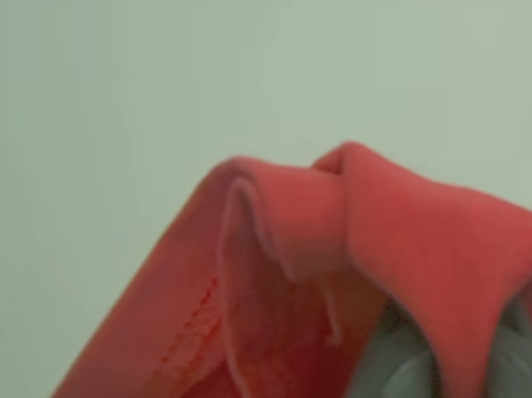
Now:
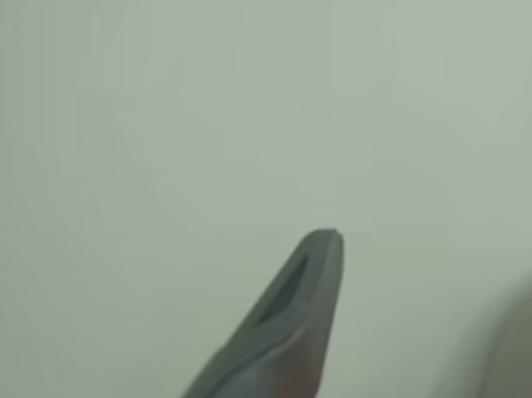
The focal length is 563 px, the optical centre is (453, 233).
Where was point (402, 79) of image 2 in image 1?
hidden
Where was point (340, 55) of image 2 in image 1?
hidden
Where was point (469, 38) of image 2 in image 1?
hidden
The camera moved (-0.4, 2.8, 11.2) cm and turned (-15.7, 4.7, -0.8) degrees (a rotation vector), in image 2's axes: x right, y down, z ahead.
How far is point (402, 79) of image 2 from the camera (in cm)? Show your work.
Match in image 1: hidden, so can't triangulate
Depth ≈ 50.2 cm
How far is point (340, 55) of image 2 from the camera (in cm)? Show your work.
Match in image 1: hidden, so can't triangulate
Depth ≈ 46.1 cm
